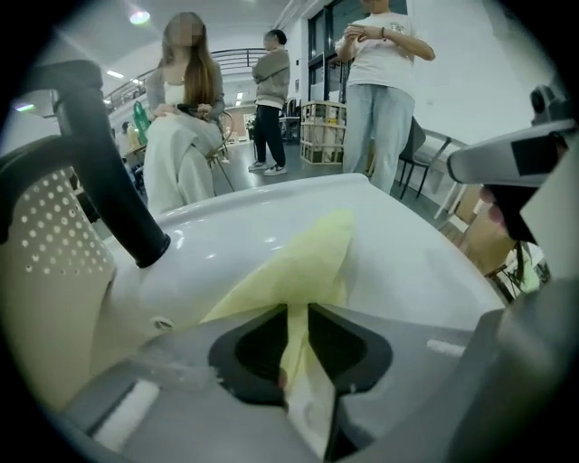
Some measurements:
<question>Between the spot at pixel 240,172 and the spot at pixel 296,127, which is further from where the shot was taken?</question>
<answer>The spot at pixel 296,127</answer>
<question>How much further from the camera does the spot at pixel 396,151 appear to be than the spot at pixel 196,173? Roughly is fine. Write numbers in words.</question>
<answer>Fifteen centimetres</answer>
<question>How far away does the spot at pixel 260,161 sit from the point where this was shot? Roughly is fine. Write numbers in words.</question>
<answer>One hundred sixty-eight centimetres</answer>
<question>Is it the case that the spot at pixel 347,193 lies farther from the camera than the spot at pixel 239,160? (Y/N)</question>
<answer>N</answer>
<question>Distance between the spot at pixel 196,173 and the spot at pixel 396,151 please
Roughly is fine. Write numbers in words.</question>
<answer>Ninety-three centimetres</answer>
